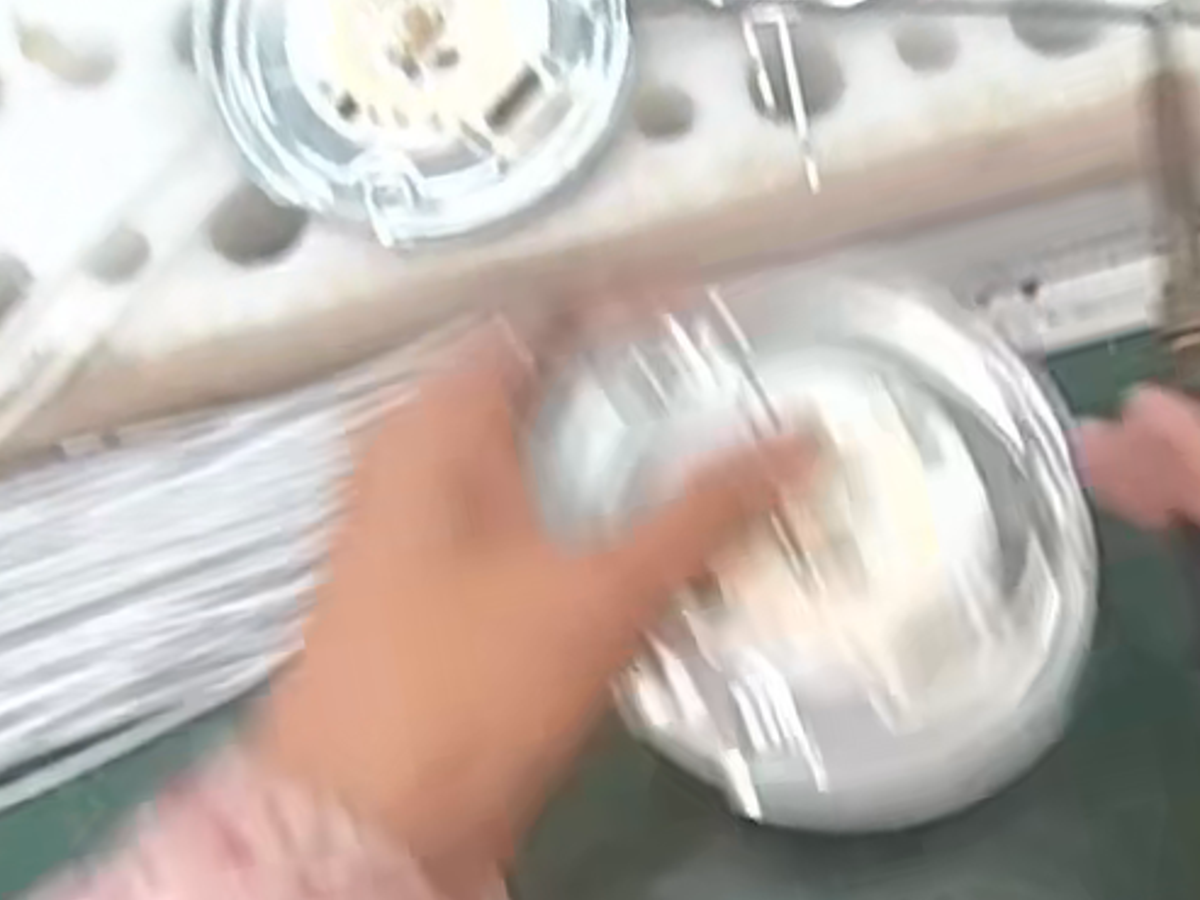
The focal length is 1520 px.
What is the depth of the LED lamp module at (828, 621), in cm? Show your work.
Endpoints: (542, 502), (1089, 502)
Actual span ≈ 10.3 cm
Apparent span = 1089 - 542 = 547 px
Distance from the camera = focal length * actual span / apparent span = 1520 * 10.3 / 547 = 28.6 cm
